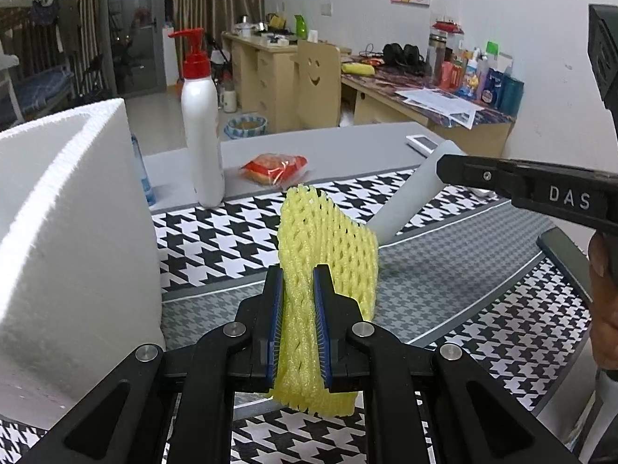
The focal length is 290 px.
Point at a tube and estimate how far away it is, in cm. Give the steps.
Pixel: (411, 196)
Endpoints: (404, 182), (427, 203)
Span in pixels = sqrt((427 - 404)^2 + (203 - 182)^2) = 31 px
Real span: about 2.1 cm
Distance from the camera = focal length * real span / span in pixels = 290 * 2.1 / 31 = 19.6 cm
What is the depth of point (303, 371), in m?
0.10
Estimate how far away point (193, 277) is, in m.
0.25
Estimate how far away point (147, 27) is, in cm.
280.6
